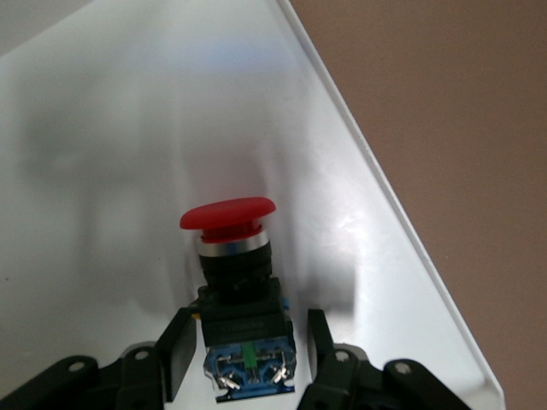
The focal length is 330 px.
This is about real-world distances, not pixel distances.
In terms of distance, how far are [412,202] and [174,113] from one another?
22.2 centimetres

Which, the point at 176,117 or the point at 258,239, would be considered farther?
the point at 176,117

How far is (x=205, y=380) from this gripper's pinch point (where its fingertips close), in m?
0.04

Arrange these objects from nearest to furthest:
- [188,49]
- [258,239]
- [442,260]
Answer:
[258,239] → [188,49] → [442,260]

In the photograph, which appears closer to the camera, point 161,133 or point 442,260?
point 161,133

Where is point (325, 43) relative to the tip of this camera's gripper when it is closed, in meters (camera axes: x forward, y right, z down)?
(0.119, 0.053, -0.200)

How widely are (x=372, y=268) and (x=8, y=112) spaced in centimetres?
18.5

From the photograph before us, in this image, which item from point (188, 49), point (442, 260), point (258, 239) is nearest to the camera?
point (258, 239)

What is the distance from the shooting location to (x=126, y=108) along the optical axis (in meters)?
0.15

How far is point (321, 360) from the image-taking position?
0.399ft

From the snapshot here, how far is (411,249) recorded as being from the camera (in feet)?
0.52

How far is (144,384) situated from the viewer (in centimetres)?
9.6

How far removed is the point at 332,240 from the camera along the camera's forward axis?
0.16m

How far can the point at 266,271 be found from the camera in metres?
0.14

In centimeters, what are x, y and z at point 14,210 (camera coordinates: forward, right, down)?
(15.6, -12.4, 0.2)

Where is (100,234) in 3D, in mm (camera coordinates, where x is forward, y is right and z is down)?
(158, -84, 14)

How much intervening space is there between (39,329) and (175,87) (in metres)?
0.14

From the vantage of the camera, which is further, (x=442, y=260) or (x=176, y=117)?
(x=442, y=260)

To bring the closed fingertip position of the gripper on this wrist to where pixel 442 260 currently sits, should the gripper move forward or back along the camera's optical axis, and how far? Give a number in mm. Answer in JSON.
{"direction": "forward", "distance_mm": 133}

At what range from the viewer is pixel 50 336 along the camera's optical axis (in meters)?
0.16

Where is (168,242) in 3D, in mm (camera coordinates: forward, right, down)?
(158, -51, 17)

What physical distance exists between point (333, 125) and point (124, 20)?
10.8 centimetres

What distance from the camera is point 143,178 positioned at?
0.16 metres

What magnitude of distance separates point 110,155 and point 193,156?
0.04 meters

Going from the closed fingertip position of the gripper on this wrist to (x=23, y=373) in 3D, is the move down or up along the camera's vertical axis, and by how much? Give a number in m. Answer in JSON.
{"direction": "down", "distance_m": 0.023}

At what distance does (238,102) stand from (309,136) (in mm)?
37

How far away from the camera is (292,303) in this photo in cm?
16.0
